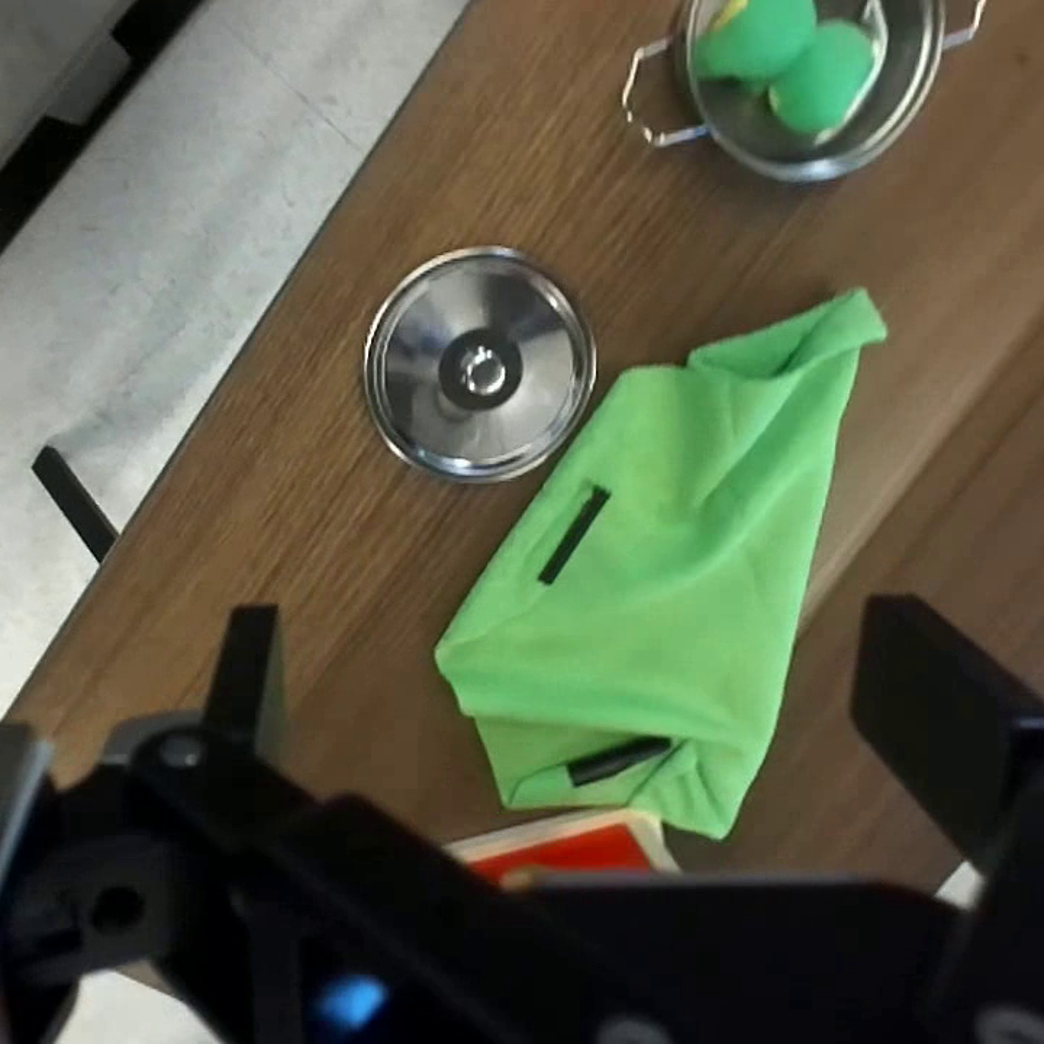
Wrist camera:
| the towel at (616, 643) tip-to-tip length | 8.9 inches |
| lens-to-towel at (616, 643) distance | 18.9 inches |
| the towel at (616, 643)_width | 5.0 inches |
